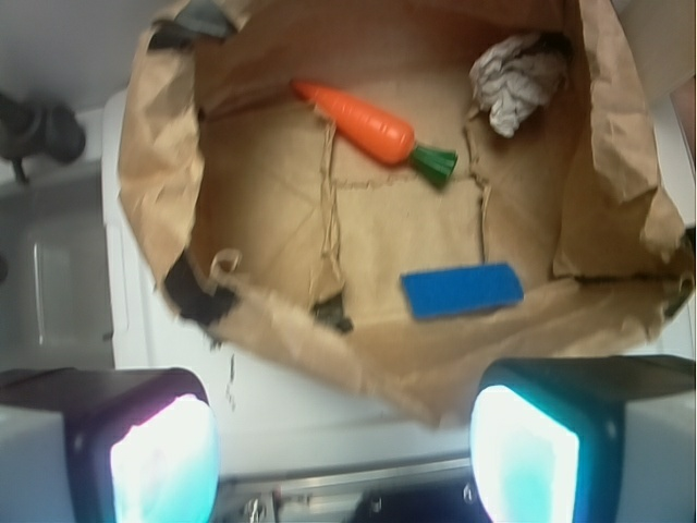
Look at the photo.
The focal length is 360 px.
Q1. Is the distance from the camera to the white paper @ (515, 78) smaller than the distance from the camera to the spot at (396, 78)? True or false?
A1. True

